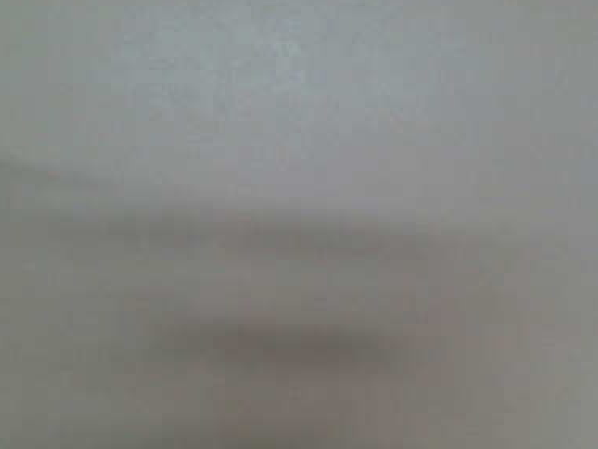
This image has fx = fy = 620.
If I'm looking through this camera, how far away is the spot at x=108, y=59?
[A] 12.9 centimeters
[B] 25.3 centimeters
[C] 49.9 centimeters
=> C
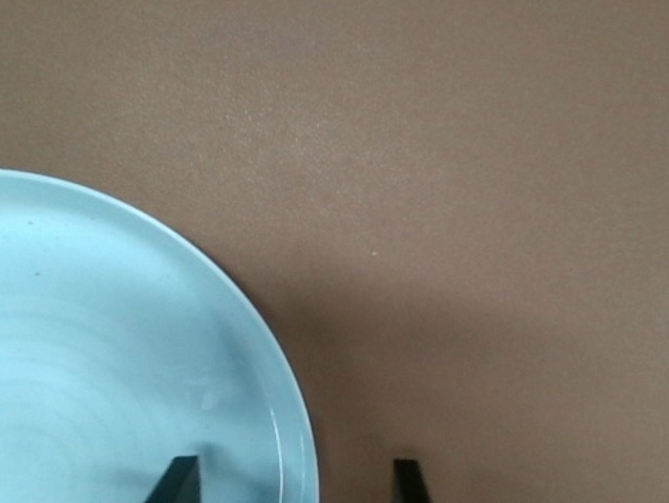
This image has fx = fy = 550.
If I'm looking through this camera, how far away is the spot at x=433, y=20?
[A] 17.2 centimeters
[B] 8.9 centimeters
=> A
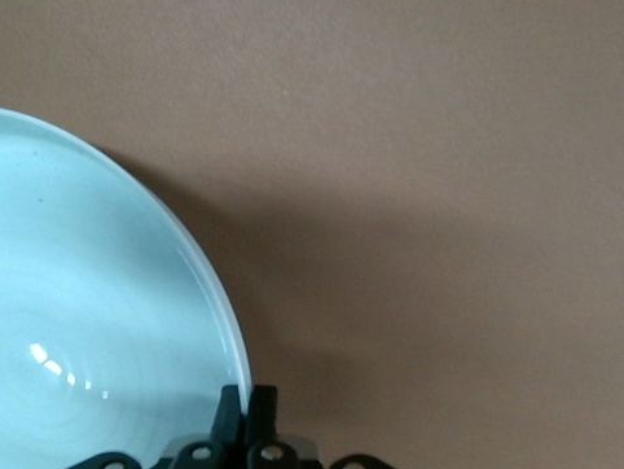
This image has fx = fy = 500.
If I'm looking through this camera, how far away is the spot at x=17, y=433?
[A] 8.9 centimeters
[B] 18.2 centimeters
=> B
